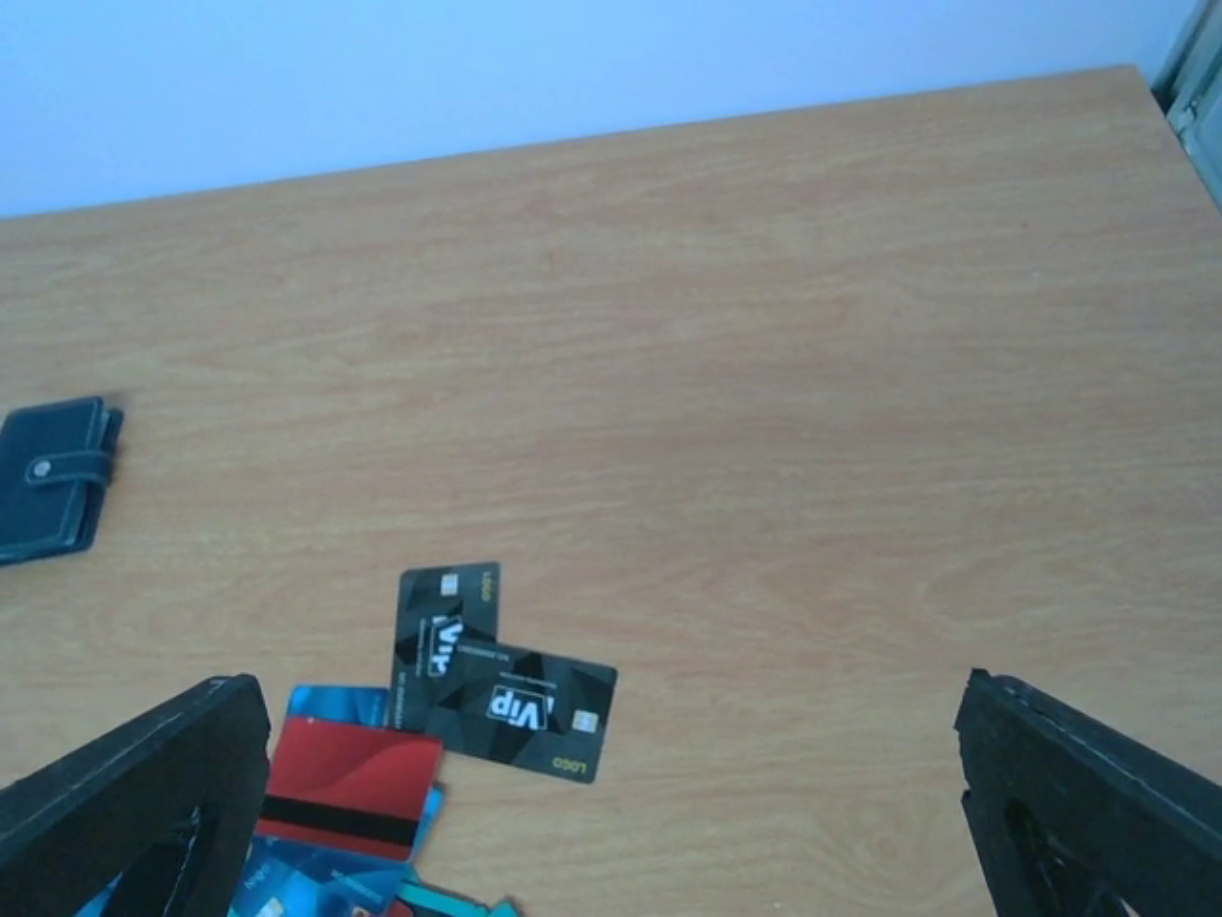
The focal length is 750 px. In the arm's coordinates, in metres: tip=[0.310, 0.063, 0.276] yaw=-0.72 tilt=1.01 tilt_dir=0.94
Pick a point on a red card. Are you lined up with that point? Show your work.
Red card: pixel (350, 784)
Where the gripper would land, going straight down: (703, 858)
Gap right in the image ≈ -0.163 m
Gap up in the image ≈ 0.030 m
Image right, in the arm's axes = (cos(yaw), sin(yaw)) = (cos(-0.72), sin(-0.72)) = (0.752, -0.659)
Image up, in the arm's axes = (-sin(yaw), cos(yaw)) = (0.659, 0.752)
Move = gap right * image right + gap up * image up = -0.163 * (0.752, -0.659) + 0.030 * (0.659, 0.752) = (-0.103, 0.130) m
Target = tip + move = (0.310, 0.063) + (-0.103, 0.130) = (0.207, 0.193) m
Distance to move = sqrt((-0.103)^2 + 0.130^2) = 0.166 m
Lined up (within 0.02 m)? 0.166 >= 0.02, so no
